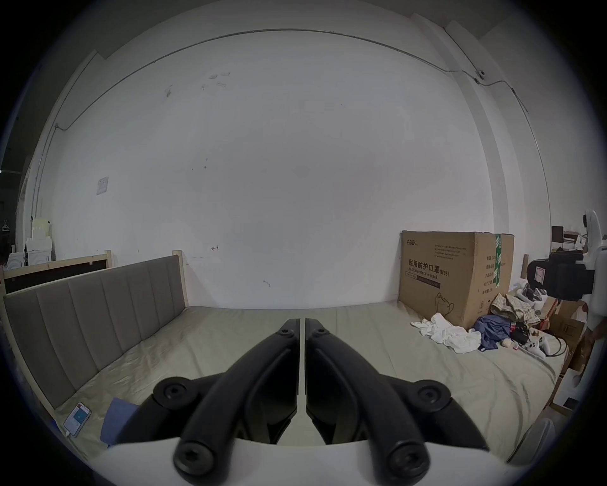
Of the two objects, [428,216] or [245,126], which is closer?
[245,126]

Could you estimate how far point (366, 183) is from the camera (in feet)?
3.660

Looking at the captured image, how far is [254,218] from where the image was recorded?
1.086 meters

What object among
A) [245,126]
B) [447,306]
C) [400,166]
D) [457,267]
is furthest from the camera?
[400,166]

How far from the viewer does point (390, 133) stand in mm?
1103

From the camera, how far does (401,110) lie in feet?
3.593

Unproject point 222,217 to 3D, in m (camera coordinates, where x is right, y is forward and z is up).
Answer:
(-0.521, 1.070, 0.170)

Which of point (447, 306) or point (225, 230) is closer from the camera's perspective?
point (447, 306)

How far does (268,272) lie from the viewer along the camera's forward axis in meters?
1.110

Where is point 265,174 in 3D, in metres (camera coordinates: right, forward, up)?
(-0.240, 1.072, 0.440)

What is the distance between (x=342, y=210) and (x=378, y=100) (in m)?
1.031

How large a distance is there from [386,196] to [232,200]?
1029 millimetres

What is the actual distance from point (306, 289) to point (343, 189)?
68.6cm

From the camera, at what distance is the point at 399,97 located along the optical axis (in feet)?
3.574

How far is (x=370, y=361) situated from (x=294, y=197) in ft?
3.141

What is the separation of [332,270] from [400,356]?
2.221 feet

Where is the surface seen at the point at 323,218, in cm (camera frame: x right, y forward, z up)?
(12.5, 111.3, 15.8)

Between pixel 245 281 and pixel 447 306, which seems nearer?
pixel 447 306

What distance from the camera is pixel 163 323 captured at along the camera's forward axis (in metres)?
0.740

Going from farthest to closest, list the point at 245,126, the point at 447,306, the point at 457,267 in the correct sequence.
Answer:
1. the point at 245,126
2. the point at 447,306
3. the point at 457,267

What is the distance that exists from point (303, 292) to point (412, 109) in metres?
1.773

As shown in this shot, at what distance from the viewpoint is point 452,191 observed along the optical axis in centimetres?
116.4

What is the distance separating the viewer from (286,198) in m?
1.091
